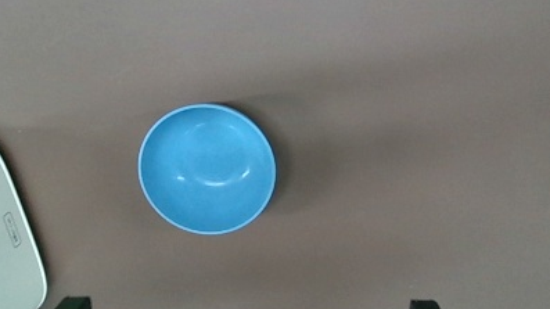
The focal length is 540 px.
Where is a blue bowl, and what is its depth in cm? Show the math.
Pixel: (207, 165)
Opposite edges: (139, 169), (275, 169)
Size in pixels = 275 - 139 = 136 px
True size ≈ 13.5 cm
Distance from the camera = focal length × true size / size in pixels = 540 × 13.5 / 136 = 53.6 cm
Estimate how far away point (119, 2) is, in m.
0.542
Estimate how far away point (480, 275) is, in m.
0.604
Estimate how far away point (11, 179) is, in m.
0.595
